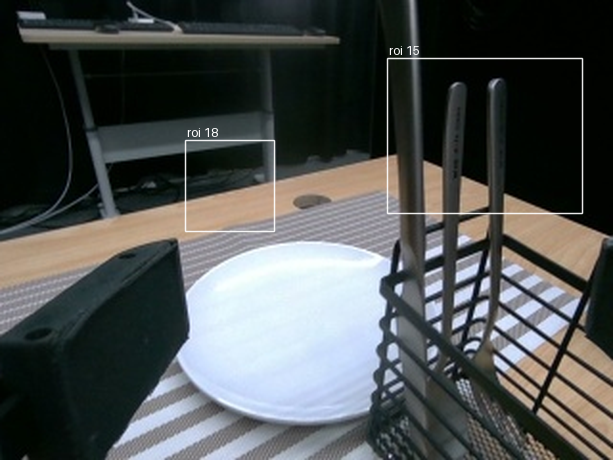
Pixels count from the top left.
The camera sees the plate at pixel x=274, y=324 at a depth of 33.0 cm.
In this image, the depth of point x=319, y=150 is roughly 251.8 cm.
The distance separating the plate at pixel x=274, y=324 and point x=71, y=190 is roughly 184.3 cm.
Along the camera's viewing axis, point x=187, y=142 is 183.2 cm out.
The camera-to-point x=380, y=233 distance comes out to 46.8 cm.
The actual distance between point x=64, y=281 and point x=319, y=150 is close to 221.3 cm.
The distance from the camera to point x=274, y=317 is 33.7 cm.
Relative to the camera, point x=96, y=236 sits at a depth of 45.8 cm.
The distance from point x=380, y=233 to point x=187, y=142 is 153.4 cm.
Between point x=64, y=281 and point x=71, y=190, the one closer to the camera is point x=64, y=281.
